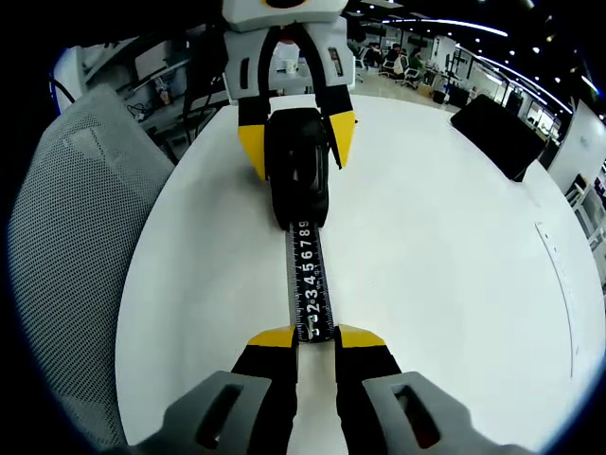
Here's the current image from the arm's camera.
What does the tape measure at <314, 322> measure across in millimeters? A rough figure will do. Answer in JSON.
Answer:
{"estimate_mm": 24}
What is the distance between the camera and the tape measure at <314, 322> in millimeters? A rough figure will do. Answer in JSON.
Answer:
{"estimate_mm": 118}
